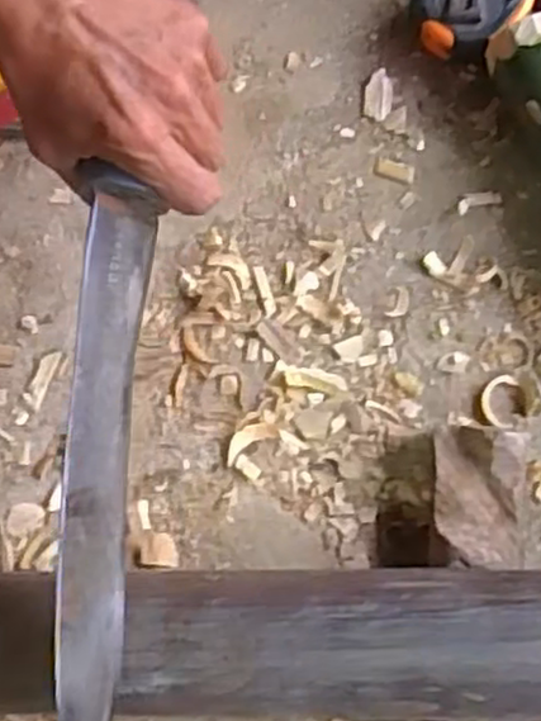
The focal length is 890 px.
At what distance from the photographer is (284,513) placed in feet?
1.53

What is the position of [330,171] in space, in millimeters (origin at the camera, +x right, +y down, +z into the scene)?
(33, -106, 489)

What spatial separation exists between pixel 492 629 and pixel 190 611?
0.12m

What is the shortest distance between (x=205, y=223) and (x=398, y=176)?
0.360ft

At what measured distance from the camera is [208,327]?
483 mm

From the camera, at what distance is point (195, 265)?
0.49 metres

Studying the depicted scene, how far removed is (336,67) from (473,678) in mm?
324

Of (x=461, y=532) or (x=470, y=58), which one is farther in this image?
(x=470, y=58)

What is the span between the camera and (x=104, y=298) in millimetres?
374

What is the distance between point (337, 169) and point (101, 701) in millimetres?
282

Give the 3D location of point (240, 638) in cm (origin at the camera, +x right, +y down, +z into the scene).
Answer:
(-1.1, 11.1, 38.3)

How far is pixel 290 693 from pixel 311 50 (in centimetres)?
33.5

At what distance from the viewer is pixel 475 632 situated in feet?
1.21

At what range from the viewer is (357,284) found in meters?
0.48

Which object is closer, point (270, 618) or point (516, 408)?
point (270, 618)

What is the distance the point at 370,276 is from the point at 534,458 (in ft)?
0.41

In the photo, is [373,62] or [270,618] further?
[373,62]

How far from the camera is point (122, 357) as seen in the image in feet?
1.25

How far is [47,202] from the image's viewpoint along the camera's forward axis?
0.51m

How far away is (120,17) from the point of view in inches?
13.63

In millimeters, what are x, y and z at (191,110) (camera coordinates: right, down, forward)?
(-32, -101, 356)
